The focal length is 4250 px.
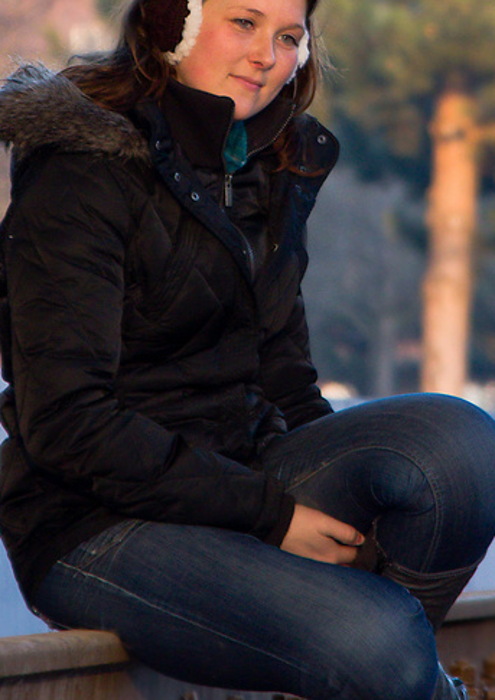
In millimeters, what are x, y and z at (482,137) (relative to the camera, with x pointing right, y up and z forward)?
(3461, 3121, 62383)

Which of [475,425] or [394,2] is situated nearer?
[475,425]

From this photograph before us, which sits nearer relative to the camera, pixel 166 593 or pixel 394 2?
pixel 166 593

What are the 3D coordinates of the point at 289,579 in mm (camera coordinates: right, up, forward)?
(68, -375, 6942)

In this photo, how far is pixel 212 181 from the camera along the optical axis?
24.5 feet

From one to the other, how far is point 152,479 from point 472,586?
7.86 m

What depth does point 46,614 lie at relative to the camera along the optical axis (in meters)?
7.54

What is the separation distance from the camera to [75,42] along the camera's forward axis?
6070 cm

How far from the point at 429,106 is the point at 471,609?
5216cm

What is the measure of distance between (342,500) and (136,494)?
64cm

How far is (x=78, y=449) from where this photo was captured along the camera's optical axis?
22.3 feet

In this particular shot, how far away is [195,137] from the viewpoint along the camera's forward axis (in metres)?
7.38

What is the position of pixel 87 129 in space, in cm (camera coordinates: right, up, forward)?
(-26, 36, 698)

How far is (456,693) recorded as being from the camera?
720 centimetres

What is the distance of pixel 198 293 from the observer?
23.8ft

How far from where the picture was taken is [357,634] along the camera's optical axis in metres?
6.84

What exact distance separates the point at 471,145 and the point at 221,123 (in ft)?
182

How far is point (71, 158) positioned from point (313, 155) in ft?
3.22

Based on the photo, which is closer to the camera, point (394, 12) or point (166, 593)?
point (166, 593)

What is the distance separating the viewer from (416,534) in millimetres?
7393

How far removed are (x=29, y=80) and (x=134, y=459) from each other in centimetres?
69
